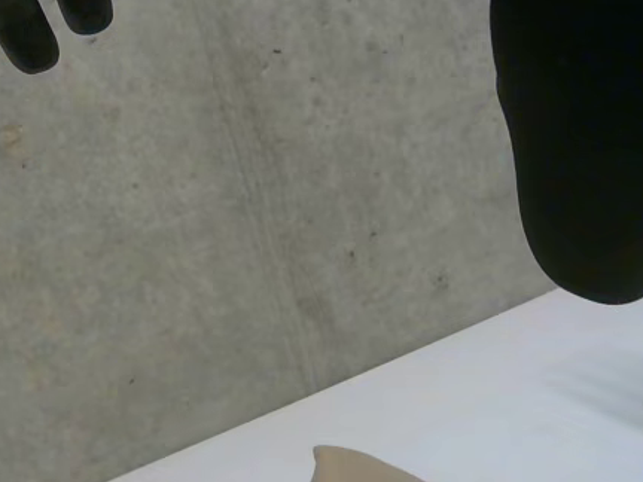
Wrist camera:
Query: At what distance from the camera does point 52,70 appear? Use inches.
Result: 24.0 inches.
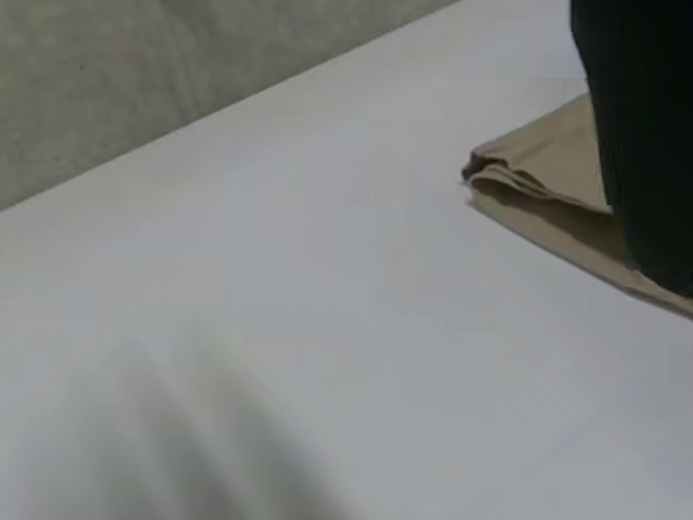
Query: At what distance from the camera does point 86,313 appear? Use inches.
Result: 19.2 inches.
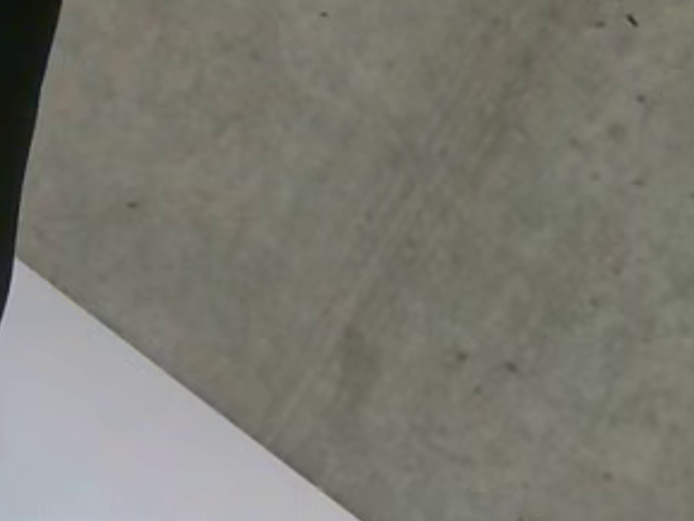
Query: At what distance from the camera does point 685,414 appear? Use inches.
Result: 25.0 inches.
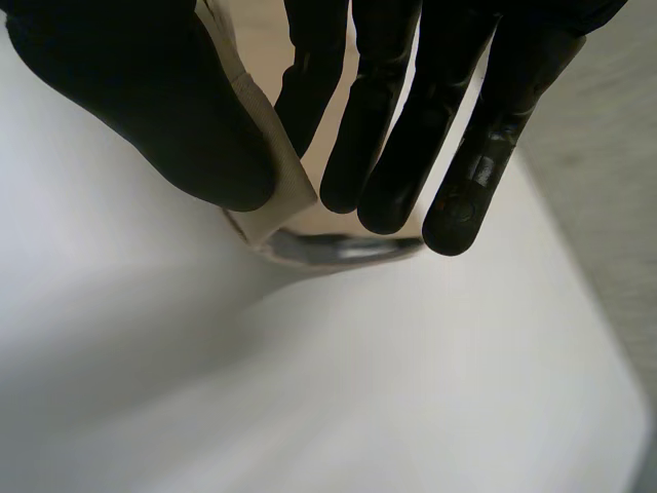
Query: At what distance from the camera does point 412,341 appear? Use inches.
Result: 18.1 inches.
